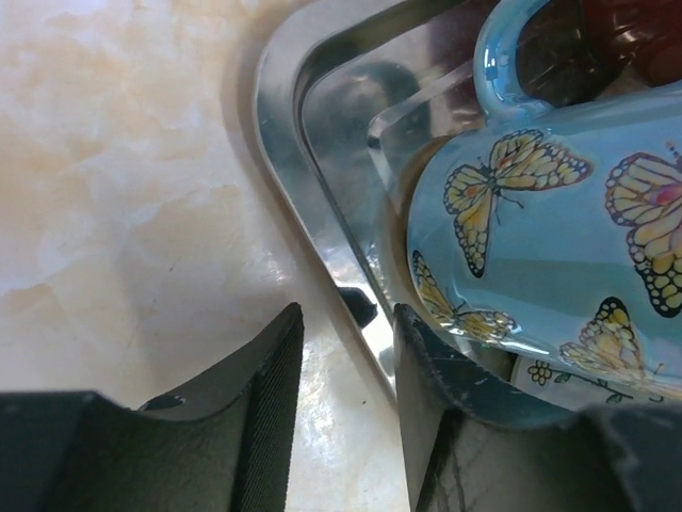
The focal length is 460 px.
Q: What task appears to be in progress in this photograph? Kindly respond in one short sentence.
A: The gripper appears to be handling a metal tray that holds drinkware, possibly gripping it by its rim.
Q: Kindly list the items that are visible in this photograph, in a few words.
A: Gripper fingers, metal tray, butterfly mug, dark reddish-brown item, white floral-patterned item, marbled surface.
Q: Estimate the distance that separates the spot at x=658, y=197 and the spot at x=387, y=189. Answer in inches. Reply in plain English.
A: Straight-line distance, the spot at x=658, y=197 to the spot at x=387, y=189: 3.5 inches.
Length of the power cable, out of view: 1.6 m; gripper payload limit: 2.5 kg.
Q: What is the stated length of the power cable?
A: The stated length of the power cable is 1.6 m.
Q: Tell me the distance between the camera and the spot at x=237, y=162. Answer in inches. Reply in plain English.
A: The distance from the camera to the spot at x=237, y=162 is 5.5 inches.
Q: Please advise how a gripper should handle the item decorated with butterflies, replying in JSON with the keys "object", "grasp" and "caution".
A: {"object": "light blue butterfly mug", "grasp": "Hold it gently by the handle or around the body with light, even pressure.", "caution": "It may be breakable, so avoid squeezing hard or knocking it against nearby items."}
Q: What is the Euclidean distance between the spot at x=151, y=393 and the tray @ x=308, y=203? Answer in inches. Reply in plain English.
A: distance from the spot at x=151, y=393 to the tray @ x=308, y=203 is roughly 2.9 inches
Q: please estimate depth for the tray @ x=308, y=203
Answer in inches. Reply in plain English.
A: The image puts the tray @ x=308, y=203 at a depth of 5.9 inches.
